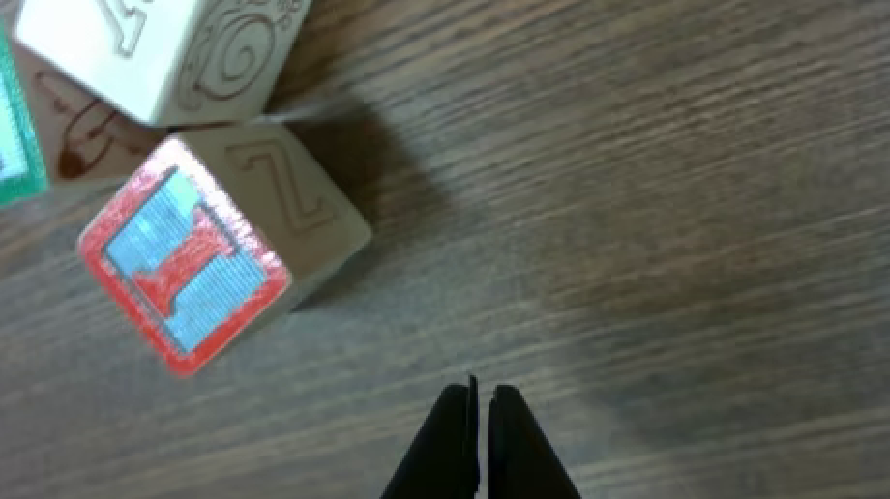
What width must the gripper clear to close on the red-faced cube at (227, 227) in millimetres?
About 40 mm.
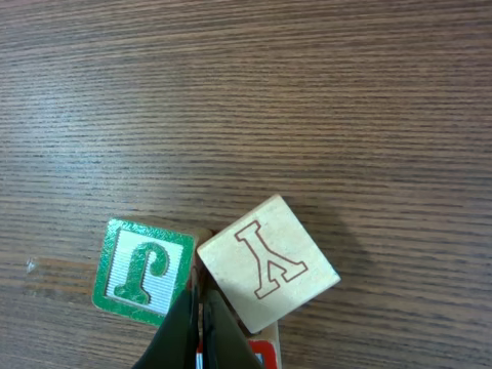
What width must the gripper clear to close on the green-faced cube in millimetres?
About 29 mm.
